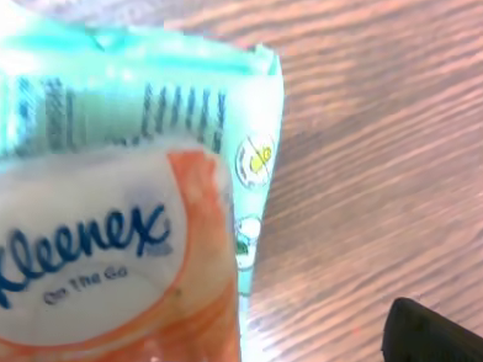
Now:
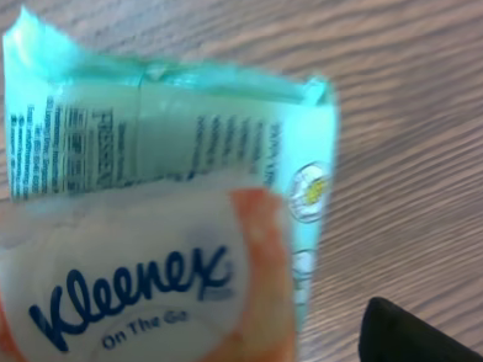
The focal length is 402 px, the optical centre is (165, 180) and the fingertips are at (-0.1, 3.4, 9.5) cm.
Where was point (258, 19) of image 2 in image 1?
out of view
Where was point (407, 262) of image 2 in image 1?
[361, 236]
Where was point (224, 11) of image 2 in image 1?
out of view
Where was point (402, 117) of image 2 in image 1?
[356, 97]
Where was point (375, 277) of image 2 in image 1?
[331, 251]
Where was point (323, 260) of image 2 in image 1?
[282, 235]
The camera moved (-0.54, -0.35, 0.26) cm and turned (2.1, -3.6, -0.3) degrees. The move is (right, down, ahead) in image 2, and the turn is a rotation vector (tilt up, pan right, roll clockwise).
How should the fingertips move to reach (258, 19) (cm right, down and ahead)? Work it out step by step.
Same point in image 1: out of view, so can't triangulate
Estimated depth ≈ 18.3 cm
Right of the camera = (x - centre x) * depth / focal length = (258 - 165) * 18.3 / 402 = 4.2 cm
Down from the camera = (y - centre y) * depth / focal length = (19 - 180) * 18.3 / 402 = -7.3 cm
Offset = (right, down, depth) - fingertips = (4.2, -7.3, 18.3) - (-0.1, 3.4, 9.5) = (4.3, -10.7, 8.8) cm
Between the fingers? no
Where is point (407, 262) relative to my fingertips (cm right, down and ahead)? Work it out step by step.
Same point in image 1: (361, 236)
Lens distortion: small
Corrected for the turn = (361, 236) rotated by (-2.1, 3.6, 0.3) degrees = (394, 254)
Disparity in x = 394 - 407 = -13 px
Pixels from centre = 394 - 165 = 229 px
Depth = (focal length * move right - pixels from centre * move ahead) / disparity = (402 * (-0.54) - 229 * 0.26) / (-13) = (-217.08 - 59.54) / (-13) = -276.62 / (-13) = 21.3 cm
Right of the camera ≈ 13.0 cm
Down from the camera ≈ 4.4 cm
Offset = (right, down, depth) - fingertips = (13.0, 4.4, 21.3) - (-0.1, 3.4, 9.5) = (13.1, 1.0, 11.8) cm
Between the fingers? no
